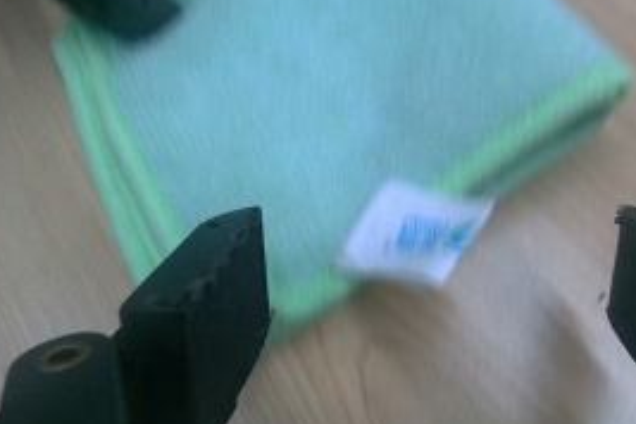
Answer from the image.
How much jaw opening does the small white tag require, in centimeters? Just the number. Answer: 2.8
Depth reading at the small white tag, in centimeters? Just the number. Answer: 12.4
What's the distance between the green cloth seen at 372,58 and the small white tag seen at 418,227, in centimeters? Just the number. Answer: 5.4
